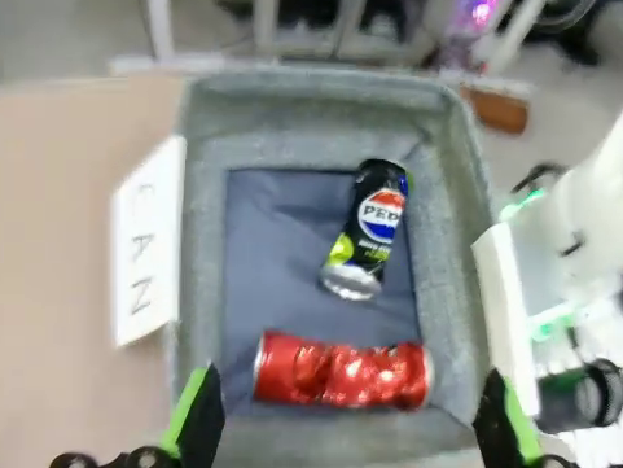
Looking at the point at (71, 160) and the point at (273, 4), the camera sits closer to the point at (71, 160).
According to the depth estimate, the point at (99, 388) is 0.322m from the camera.
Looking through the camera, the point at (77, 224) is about 0.374m away.
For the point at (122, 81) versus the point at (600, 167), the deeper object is the point at (122, 81).
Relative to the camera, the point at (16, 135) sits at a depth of 0.402m.
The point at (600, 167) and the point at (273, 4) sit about 1.251m from each other.
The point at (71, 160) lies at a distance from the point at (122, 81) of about 0.105m.
